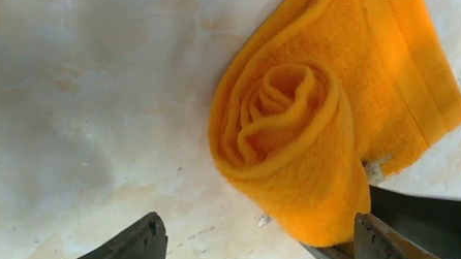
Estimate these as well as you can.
Operator: Does aligning the hand with the towel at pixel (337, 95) involve moving right? (yes/no)
Robot: yes
Operator: In the direction the fingers point, how far is the towel ahead of the jaws in m?
Robot: roughly 0.038 m
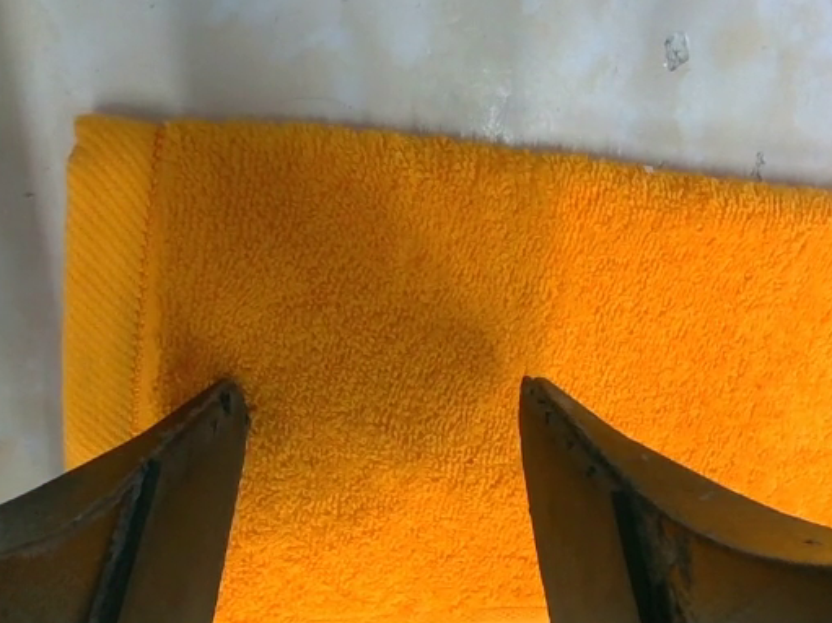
Operator: Does aligning the hand with the towel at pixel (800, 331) involve moving right? (yes/no)
Robot: yes
Operator: In the direction the fingers point, how far is the towel ahead of the jaws in m?
Robot: roughly 0.027 m
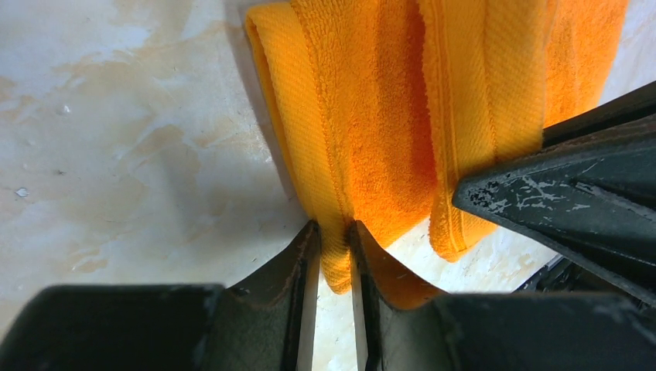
Operator: Does aligning the hand with the towel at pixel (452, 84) involve moving right? (yes/no)
Robot: yes
Operator: In the direction the fingers point, how far is the towel ahead of the jaws in m?
Robot: roughly 0.010 m
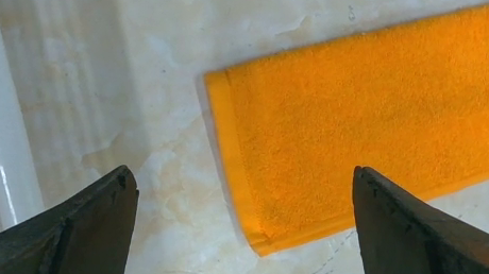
Operator: Does aligning the hand with the towel at pixel (456, 98) involve moving right? (yes/no)
Robot: yes
Operator: In the direction the fingers point, how far is the towel at pixel (456, 98) ahead of the jaws in m?
Robot: roughly 0.143 m
